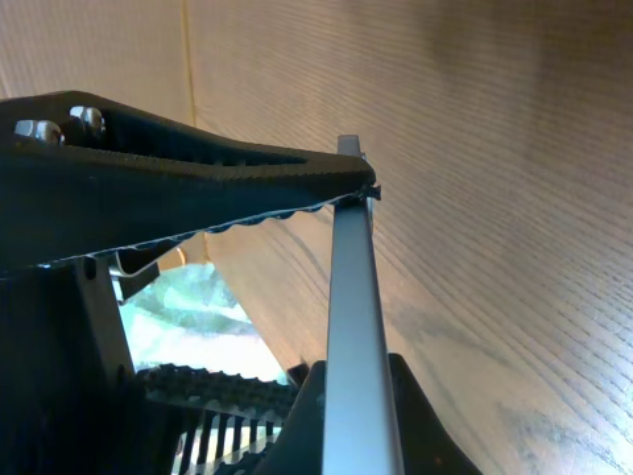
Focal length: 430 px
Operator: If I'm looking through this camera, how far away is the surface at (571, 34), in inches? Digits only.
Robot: 6.2
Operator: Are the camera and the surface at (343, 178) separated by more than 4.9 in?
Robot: no
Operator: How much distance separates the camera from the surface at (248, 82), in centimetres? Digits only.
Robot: 44.2
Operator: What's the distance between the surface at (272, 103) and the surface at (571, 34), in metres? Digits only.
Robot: 0.286
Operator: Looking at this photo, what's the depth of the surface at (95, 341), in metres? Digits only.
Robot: 0.121
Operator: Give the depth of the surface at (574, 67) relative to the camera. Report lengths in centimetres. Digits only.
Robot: 15.9
